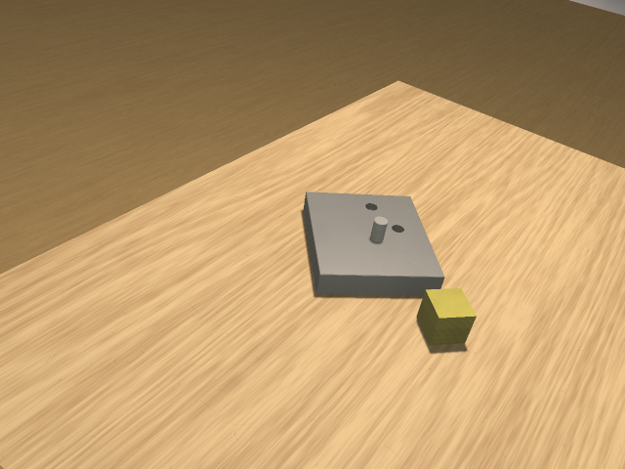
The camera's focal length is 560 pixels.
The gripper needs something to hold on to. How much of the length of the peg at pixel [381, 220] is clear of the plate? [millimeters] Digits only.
19

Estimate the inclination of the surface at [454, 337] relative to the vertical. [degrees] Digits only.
0

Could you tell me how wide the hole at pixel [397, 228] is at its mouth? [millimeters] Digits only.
12

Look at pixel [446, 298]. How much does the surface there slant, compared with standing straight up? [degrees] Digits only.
90

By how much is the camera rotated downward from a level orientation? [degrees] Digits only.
37

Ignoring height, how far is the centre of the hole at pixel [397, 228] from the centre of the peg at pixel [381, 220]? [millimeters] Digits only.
27

